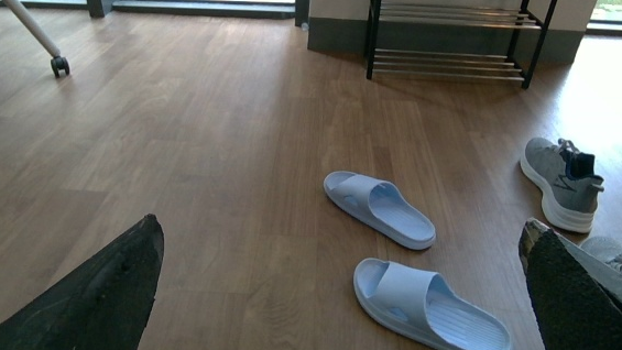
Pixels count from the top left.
### If a tape measure were stretched from the grey sneaker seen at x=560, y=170 to the caster, which way would it unroll in the image, right or left?
left

### To stop the grey sneaker from being pushed sideways into the caster, which side of the grey sneaker should a stopper go on, left or right, as the camera sees it?
left

### If someone wrongly assumed the grey sneaker and the caster were equally far from the camera, would they overestimate or underestimate how big the grey sneaker is compared with the caster?
overestimate

